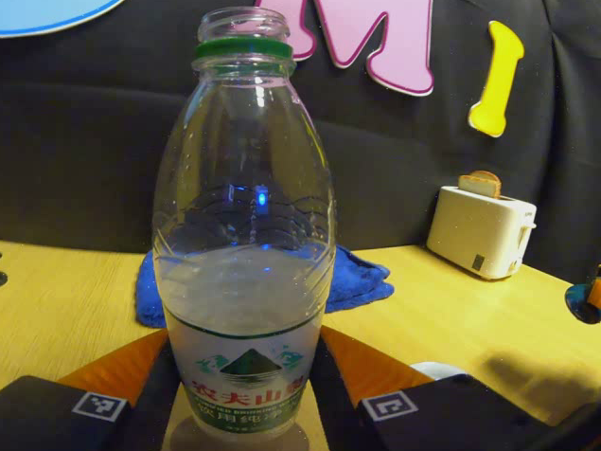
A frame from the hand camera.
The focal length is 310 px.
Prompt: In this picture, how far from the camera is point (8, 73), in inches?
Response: about 7 in

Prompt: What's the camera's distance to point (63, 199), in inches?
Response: about 12 in

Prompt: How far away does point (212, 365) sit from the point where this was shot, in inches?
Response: about 4 in

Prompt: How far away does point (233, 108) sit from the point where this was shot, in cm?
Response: about 8 cm

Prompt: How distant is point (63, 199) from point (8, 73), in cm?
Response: about 21 cm

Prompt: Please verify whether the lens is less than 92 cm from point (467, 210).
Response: yes

